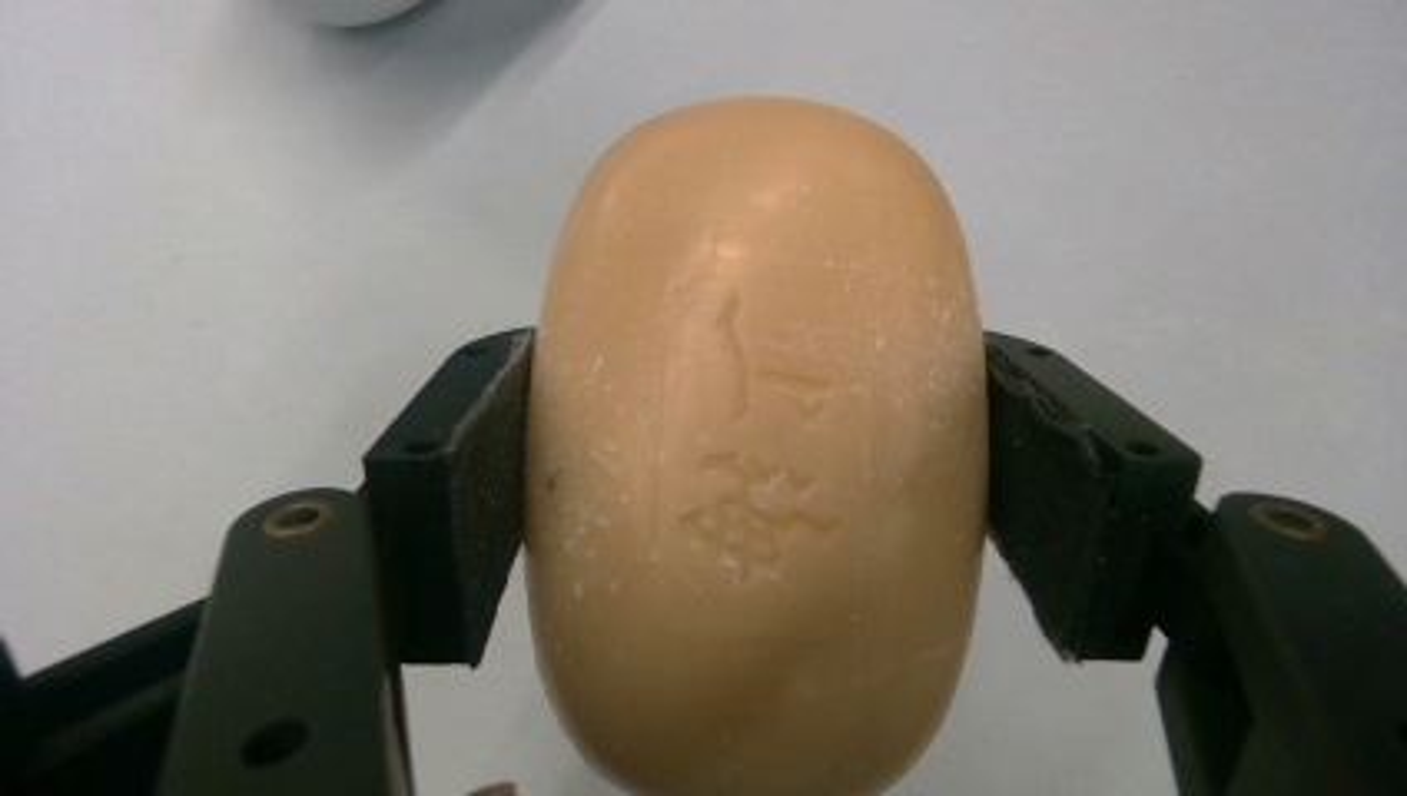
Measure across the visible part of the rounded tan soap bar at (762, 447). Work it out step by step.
Real size ≈ 5.8 cm
Edges: (529, 447), (983, 447)
Apparent size = 983 - 529 = 454 px
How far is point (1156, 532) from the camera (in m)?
0.07
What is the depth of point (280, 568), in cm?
6.5
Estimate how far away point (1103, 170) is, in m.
0.20
